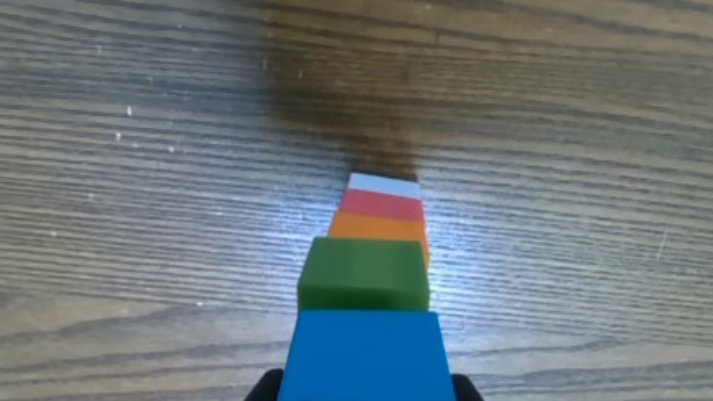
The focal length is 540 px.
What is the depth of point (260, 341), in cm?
22.9
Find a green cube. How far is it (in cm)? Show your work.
Pixel: (363, 274)
Edges: (303, 273), (426, 274)
Size in the image = √((426 − 303)² + (274 − 273)²) = 123 px
True size ≈ 2.6 cm
Distance from the camera = focal length × true size ÷ size in the image = 540 × 2.6 ÷ 123 = 11.4 cm
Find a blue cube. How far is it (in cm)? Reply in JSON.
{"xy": [367, 398], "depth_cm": 7.7}
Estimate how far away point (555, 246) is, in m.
0.21
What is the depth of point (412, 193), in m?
0.19
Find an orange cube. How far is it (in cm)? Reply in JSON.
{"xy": [352, 225], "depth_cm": 15.0}
